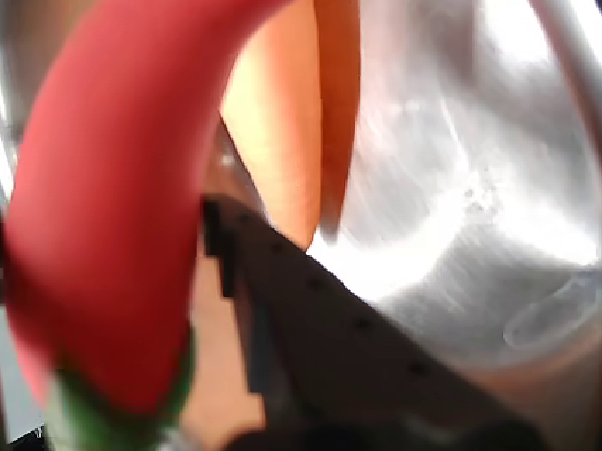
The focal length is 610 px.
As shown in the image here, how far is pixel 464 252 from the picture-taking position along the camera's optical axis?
0.198 metres

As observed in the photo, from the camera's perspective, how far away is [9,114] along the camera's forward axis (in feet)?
0.630

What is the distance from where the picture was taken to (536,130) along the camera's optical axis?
0.534 feet

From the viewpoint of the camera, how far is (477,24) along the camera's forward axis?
16.1cm

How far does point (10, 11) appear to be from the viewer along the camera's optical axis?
0.551ft

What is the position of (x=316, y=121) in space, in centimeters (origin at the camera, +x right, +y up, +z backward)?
(0.6, 3.5, -20.2)

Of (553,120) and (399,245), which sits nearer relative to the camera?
(553,120)

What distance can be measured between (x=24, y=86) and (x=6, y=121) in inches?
0.58

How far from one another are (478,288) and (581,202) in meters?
0.051

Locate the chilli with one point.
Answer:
(134, 185)

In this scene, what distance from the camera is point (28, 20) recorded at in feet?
0.571

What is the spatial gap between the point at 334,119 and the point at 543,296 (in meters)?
0.092

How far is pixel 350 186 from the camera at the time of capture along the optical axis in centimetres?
22.0

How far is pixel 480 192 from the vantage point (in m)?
0.186

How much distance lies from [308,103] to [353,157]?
29 mm

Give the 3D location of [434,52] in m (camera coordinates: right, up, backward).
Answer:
(0.042, 0.053, -0.175)
